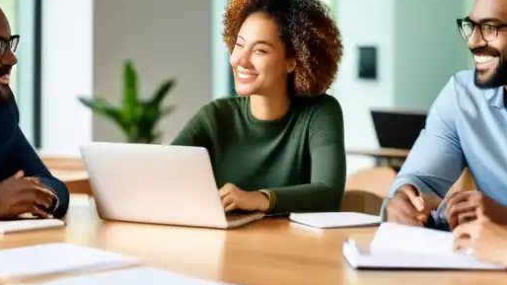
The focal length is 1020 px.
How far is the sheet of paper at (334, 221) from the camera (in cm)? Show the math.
Edges: (292, 221), (380, 218)
Physical span ≈ 21.2 cm
Span in pixels = √((380 - 292)² + (221 - 218)²) = 88 px
Distance from the camera = focal length × physical span / span in pixels = 1020 × 21.2 / 88 = 245.7 cm
